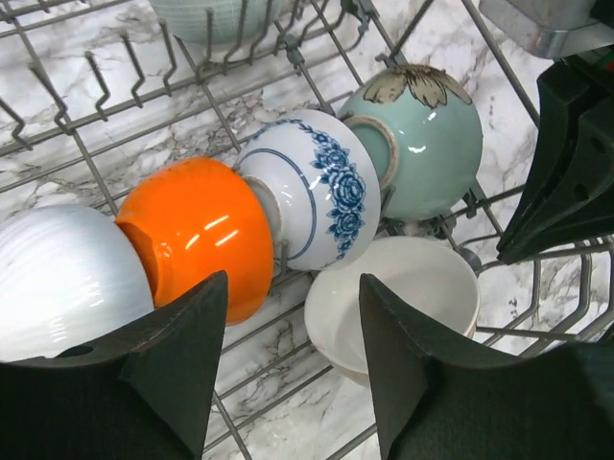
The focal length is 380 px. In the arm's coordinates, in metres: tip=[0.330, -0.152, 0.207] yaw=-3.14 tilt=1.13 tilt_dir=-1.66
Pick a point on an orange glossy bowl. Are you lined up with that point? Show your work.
Orange glossy bowl: pixel (193, 220)
Going straight down, the gripper lands at: (261, 308)
Gap right in the image ≈ -0.047 m
Gap up in the image ≈ 0.040 m
Image right, in the arm's axes = (cos(yaw), sin(yaw)) = (cos(-3.14), sin(-3.14)) = (-1.000, -0.002)
Image up, in the arm's axes = (-sin(yaw), cos(yaw)) = (0.002, -1.000)
Move = gap right × image right + gap up × image up = -0.047 × (-1.000, -0.002) + 0.040 × (0.002, -1.000) = (0.047, -0.040) m
Goal = tip + move = (0.330, -0.152) + (0.047, -0.040) = (0.377, -0.192) m
Distance to move = √(0.047² + (-0.040)²) = 0.062 m
Lined up (within 0.02 m)? 0.062 ≥ 0.02, so no
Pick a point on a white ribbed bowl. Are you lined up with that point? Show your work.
White ribbed bowl: pixel (73, 280)
Going straight down, the gripper lands at: (261, 308)
Gap right in the image ≈ -0.099 m
Gap up in the image ≈ 0.004 m
Image right, in the arm's axes = (cos(yaw), sin(yaw)) = (cos(-3.14), sin(-3.14)) = (-1.000, -0.002)
Image up, in the arm's axes = (-sin(yaw), cos(yaw)) = (0.002, -1.000)
Move = gap right × image right + gap up × image up = -0.099 × (-1.000, -0.002) + 0.004 × (0.002, -1.000) = (0.099, -0.004) m
Goal = tip + move = (0.330, -0.152) + (0.099, -0.004) = (0.429, -0.156) m
Distance to move = √(0.099² + (-0.004)²) = 0.099 m
Lined up (within 0.02 m)? 0.099 ≥ 0.02, so no
